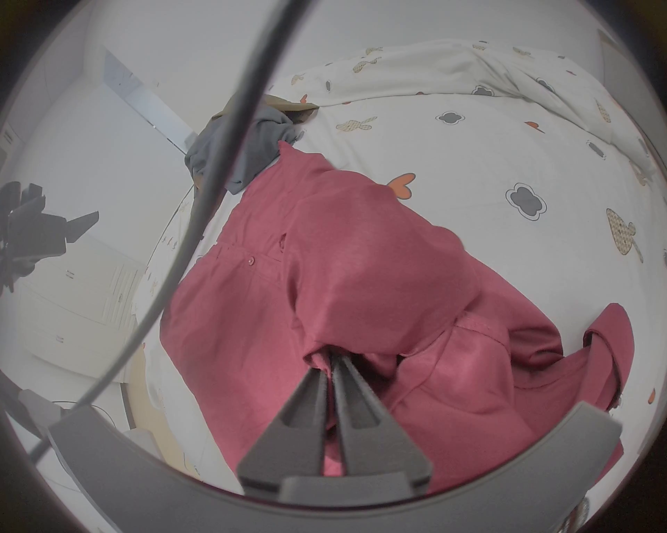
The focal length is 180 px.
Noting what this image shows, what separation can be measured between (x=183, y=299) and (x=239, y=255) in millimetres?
146

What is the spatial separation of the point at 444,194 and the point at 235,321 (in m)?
0.28

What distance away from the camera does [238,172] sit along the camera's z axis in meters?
0.34

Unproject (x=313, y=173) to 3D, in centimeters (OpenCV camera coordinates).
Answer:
(-2.4, -11.9, 21.5)

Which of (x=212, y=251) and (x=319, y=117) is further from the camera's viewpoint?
(x=319, y=117)

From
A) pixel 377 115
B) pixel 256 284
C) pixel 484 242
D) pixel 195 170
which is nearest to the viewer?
pixel 484 242

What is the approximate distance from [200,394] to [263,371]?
10.9 centimetres

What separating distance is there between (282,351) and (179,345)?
22.0cm

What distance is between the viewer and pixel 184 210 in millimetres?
614

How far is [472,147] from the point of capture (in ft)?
0.56

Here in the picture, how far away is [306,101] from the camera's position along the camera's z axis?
50.6 cm

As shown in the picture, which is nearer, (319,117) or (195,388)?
(195,388)

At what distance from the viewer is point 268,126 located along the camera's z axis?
326mm

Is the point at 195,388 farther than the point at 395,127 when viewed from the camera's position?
No

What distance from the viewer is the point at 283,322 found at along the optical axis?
0.17 metres

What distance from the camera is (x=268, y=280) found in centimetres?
20.6

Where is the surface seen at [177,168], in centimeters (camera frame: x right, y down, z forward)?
(-247.6, -157.2, 208.2)

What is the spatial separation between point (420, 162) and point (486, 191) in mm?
89

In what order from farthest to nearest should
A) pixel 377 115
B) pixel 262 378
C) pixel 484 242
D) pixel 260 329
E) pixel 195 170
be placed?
pixel 195 170, pixel 377 115, pixel 260 329, pixel 262 378, pixel 484 242

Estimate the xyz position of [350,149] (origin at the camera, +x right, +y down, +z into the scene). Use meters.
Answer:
(0.029, -0.191, 0.262)

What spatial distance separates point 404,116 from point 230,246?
380 millimetres

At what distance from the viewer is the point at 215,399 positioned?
0.16 meters

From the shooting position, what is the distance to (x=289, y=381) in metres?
0.14
